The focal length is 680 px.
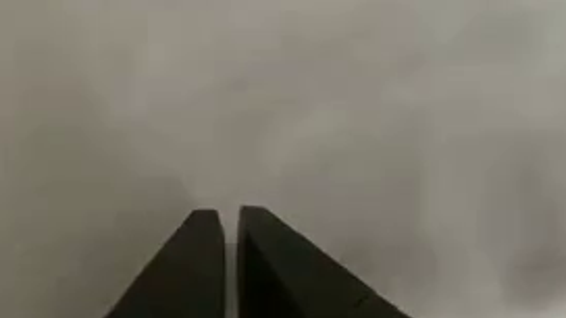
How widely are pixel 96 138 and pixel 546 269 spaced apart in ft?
0.278

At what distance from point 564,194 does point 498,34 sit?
31 millimetres

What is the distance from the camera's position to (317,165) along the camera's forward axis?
0.128 m

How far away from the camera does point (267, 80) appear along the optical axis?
0.128 metres

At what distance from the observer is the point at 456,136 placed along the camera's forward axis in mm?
131

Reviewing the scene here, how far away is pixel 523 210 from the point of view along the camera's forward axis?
0.132m

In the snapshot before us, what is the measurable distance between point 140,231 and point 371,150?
0.046m

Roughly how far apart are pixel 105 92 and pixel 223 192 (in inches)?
1.16

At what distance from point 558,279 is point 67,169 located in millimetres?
91

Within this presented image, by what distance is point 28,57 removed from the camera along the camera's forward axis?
0.123 m

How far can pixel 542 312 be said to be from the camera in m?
0.130

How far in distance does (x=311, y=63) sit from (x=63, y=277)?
62 millimetres

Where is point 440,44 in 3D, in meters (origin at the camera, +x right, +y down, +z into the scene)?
(0.028, -0.021, 0.131)

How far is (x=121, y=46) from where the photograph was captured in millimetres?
125

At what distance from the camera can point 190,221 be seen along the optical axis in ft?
0.322

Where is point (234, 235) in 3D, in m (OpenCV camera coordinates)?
(-0.009, 0.013, 0.113)

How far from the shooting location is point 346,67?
0.129 meters

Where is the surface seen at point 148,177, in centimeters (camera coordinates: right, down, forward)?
(-2.6, 0.4, 12.6)
